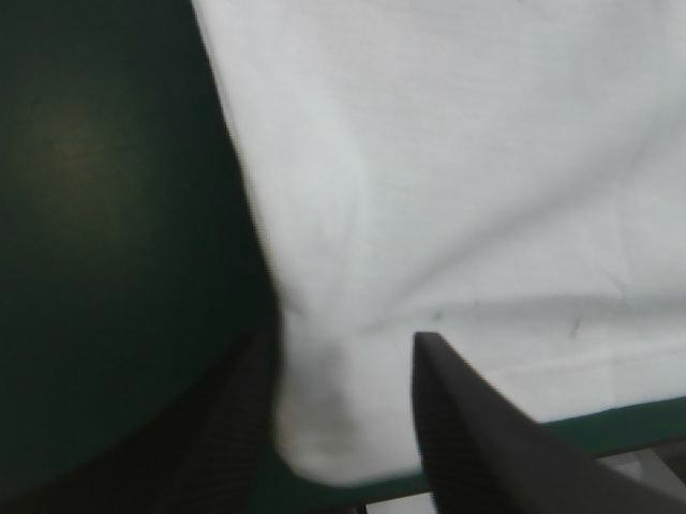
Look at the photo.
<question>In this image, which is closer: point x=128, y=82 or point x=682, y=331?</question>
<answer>point x=128, y=82</answer>
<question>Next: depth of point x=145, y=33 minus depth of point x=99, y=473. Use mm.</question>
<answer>70 mm</answer>
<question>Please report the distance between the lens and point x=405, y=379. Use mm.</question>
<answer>162 mm</answer>
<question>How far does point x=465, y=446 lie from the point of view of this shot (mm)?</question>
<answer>80 mm</answer>
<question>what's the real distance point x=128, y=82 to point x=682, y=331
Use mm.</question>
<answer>184 mm</answer>
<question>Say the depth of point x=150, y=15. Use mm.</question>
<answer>136 mm</answer>
